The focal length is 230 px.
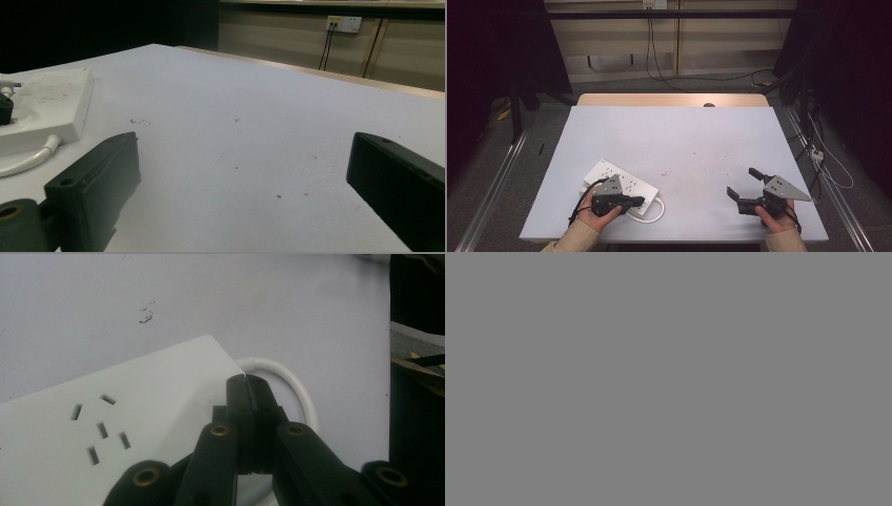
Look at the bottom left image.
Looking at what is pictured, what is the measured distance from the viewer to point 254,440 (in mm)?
78

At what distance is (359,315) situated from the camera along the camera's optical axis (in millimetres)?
230

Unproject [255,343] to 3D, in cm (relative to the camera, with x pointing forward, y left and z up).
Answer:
(18.2, -2.7, 2.9)

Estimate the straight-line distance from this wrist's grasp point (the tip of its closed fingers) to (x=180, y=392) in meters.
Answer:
0.03

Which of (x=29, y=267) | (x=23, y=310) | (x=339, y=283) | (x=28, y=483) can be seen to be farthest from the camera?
(x=339, y=283)

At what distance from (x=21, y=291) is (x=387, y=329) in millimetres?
328

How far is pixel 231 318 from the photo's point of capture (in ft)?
0.65

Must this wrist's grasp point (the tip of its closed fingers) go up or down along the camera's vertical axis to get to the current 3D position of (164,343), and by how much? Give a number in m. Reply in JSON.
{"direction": "up", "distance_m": 0.033}

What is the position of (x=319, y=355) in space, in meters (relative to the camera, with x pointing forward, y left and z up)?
(0.185, -0.080, 0.020)

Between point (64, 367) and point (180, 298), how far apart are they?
10.8cm

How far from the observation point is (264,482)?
92 millimetres

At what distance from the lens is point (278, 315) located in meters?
0.21

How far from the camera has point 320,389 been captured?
0.535 ft

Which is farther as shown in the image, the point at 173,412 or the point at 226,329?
the point at 226,329

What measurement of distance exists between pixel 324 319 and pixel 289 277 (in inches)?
2.89

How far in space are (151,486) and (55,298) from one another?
194 mm

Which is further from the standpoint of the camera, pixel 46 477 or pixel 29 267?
pixel 29 267

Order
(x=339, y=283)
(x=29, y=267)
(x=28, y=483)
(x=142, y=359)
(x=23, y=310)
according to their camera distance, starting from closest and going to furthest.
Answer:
1. (x=28, y=483)
2. (x=142, y=359)
3. (x=23, y=310)
4. (x=29, y=267)
5. (x=339, y=283)

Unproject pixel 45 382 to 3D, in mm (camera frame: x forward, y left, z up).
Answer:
(135, 105, -2)

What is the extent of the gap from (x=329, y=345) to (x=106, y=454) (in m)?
0.18

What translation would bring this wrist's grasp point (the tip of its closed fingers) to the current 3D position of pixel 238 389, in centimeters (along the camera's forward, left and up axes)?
(-2.1, 0.4, 0.2)

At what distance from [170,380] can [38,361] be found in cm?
9.4

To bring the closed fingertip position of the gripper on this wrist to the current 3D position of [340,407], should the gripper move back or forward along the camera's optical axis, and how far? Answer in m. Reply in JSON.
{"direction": "forward", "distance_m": 0.044}

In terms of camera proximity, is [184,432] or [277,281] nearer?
[184,432]

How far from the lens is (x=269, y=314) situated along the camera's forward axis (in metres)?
0.21

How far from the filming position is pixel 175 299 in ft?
0.66

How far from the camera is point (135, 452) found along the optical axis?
0.09m
